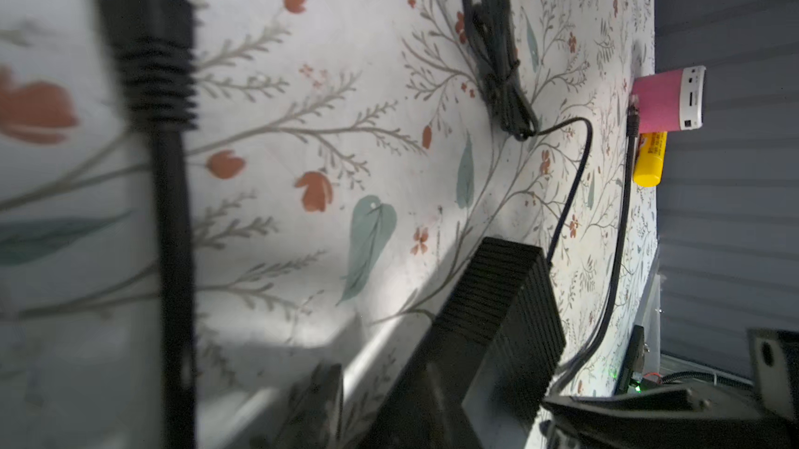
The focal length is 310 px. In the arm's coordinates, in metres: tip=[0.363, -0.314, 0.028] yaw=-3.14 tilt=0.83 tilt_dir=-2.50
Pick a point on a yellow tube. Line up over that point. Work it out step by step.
Yellow tube: at (652, 146)
Going straight down, the gripper lands at: (356, 369)
Error right in the image ≈ 0.434 m
Error up in the image ≈ 0.114 m
Image right, in the arm's axes = (cos(yaw), sin(yaw)) = (cos(-3.14), sin(-3.14)) = (-1.000, -0.002)
Image up, in the arm's axes = (-sin(yaw), cos(yaw)) = (0.002, -1.000)
Move = error right × image right + error up × image up = 0.434 × (-1.000, -0.002) + 0.114 × (0.002, -1.000) = (-0.434, -0.115) m
New position = tip + move = (0.363, -0.314) + (-0.434, -0.115) = (-0.071, -0.429) m
Distance to move = √((-0.434)² + (-0.115)²) = 0.449 m
Lined up before moving (within 0.02 m)? 0.449 ≥ 0.02, so no
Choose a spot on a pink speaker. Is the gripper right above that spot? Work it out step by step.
Pink speaker: at (670, 92)
Going straight down, the gripper lands at: (356, 369)
Error right in the image ≈ 0.386 m
Error up in the image ≈ 0.160 m
Image right, in the arm's axes = (cos(yaw), sin(yaw)) = (cos(-3.14), sin(-3.14)) = (-1.000, -0.002)
Image up, in the arm's axes = (-sin(yaw), cos(yaw)) = (0.002, -1.000)
Move = error right × image right + error up × image up = 0.386 × (-1.000, -0.002) + 0.160 × (0.002, -1.000) = (-0.386, -0.161) m
New position = tip + move = (0.363, -0.314) + (-0.386, -0.161) = (-0.023, -0.475) m
Distance to move = √((-0.386)² + (-0.161)²) = 0.418 m
Lined up (within 0.02 m)? 0.418 ≥ 0.02, so no
